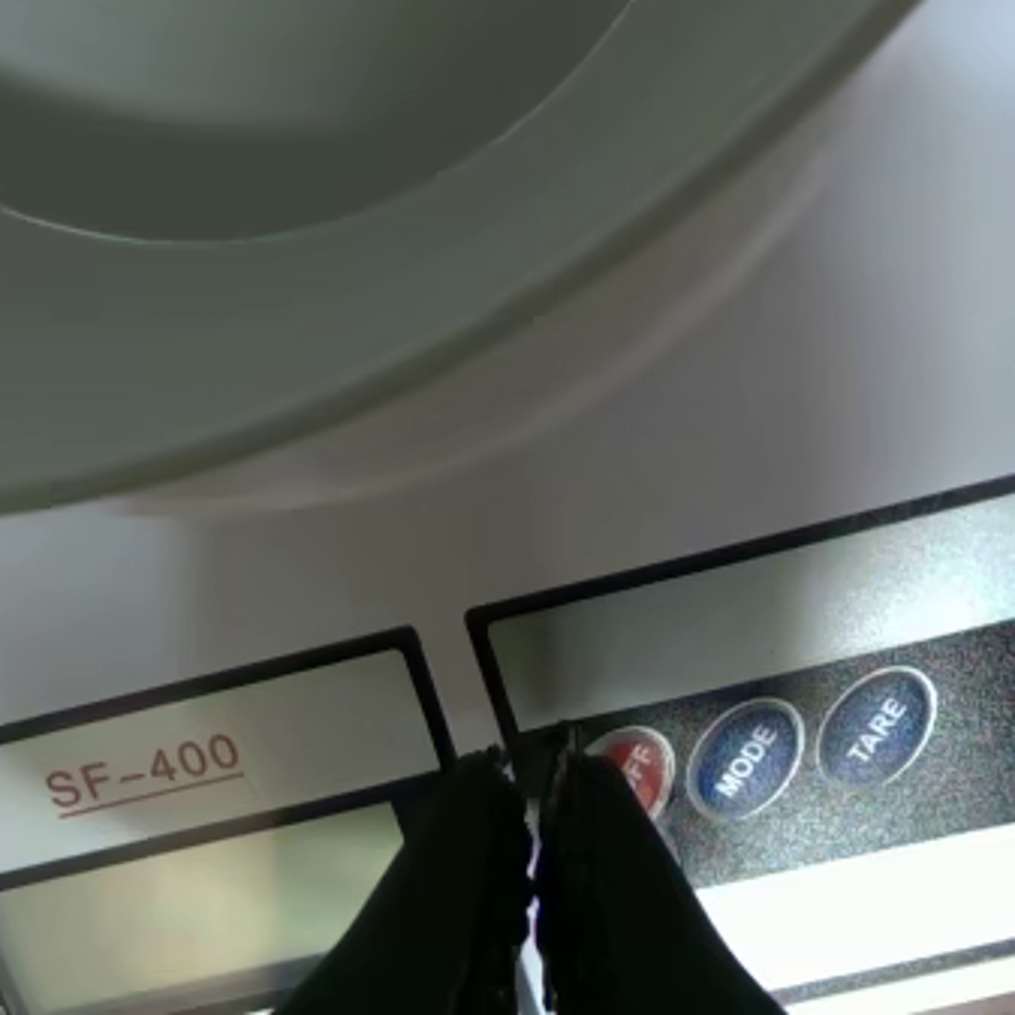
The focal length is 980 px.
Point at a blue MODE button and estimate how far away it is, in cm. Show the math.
Location: (745, 763)
Opposite edges: (696, 807), (794, 709)
Size in the image = √((794 − 696)² + (807 − 709)²) = 139 px
True size ≈ 1.5 cm
Distance from the camera = focal length × true size ÷ size in the image = 980 × 1.5 ÷ 139 = 10.6 cm
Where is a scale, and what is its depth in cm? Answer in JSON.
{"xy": [757, 531], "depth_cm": 10.1}
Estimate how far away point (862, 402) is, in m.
0.099
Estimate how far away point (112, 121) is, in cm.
9.1
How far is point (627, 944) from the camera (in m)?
0.062
